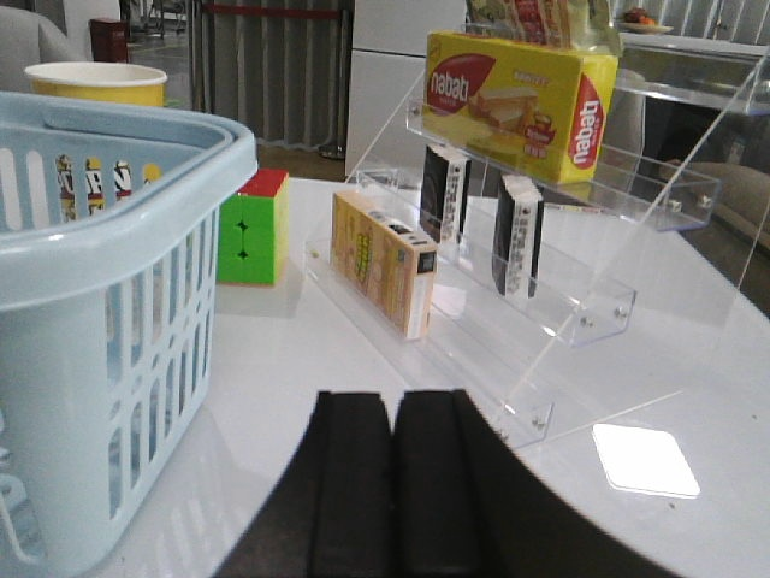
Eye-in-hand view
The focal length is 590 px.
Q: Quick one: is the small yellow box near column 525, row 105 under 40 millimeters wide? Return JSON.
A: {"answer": false}
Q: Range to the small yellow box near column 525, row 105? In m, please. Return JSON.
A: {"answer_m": 0.462}
